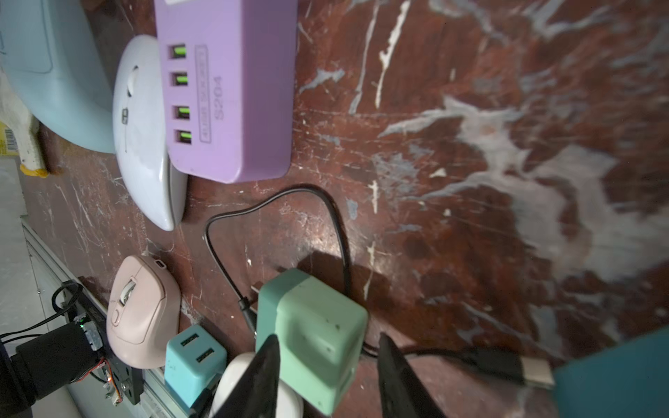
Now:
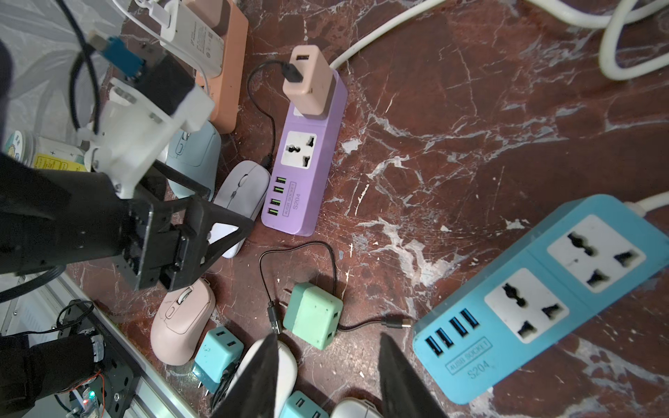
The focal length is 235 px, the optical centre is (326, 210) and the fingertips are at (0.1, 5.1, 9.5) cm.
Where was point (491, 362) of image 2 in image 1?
out of view
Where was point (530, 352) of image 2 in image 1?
out of view
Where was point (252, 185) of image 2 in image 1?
[150, 87]
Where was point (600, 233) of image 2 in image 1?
out of view
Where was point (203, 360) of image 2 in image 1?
[172, 379]
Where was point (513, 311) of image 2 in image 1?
out of view
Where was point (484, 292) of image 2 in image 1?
out of view
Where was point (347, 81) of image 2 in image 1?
out of view
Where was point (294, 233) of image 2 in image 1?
[235, 179]
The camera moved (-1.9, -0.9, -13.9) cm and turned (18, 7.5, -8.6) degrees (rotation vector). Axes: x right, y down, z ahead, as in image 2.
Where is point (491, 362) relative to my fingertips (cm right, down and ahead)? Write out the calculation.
In image 1: out of view, so can't triangulate
Estimated depth ≈ 15.8 cm
Right of the camera ≈ 11.1 cm
Down from the camera ≈ 9.5 cm
From the fingertips = (right, down, depth) - fingertips = (11.1, 9.5, 15.8) - (0.1, 5.1, 9.5) = (11.0, 4.4, 6.3) cm
Between the fingers? no
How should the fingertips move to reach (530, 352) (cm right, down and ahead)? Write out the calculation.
In image 1: out of view, so can't triangulate
Estimated depth ≈ 15.2 cm
Right of the camera ≈ 13.2 cm
Down from the camera ≈ 8.6 cm
From the fingertips = (right, down, depth) - fingertips = (13.2, 8.6, 15.2) - (0.1, 5.1, 9.5) = (13.1, 3.5, 5.7) cm
Between the fingers? no
